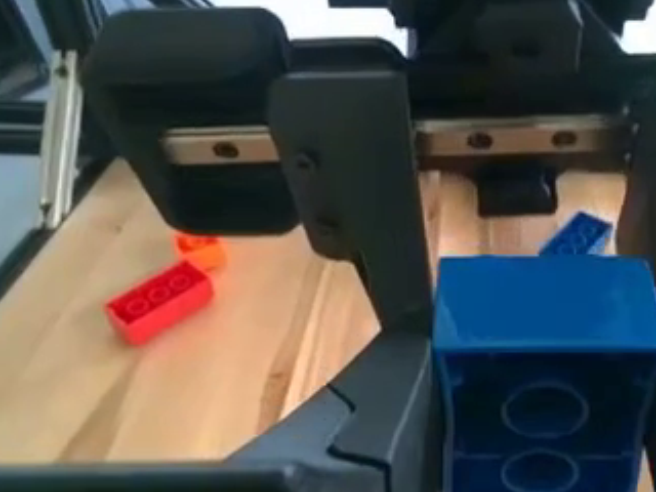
point (302, 247) z distance from camera (centimeters) = 54.6
depth reading for point (431, 435) (centimeters) = 8.5
camera range to point (447, 484) (centimeters) = 10.0
point (228, 445) depth from viewpoint (centimeters) = 41.5
